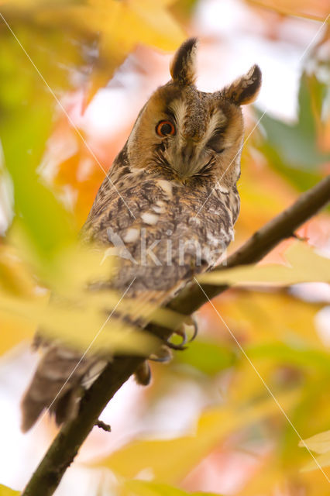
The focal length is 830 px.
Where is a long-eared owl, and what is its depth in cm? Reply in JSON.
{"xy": [159, 209], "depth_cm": 64.2}
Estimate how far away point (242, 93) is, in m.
0.73
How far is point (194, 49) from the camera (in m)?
0.72
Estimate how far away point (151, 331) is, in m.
0.51
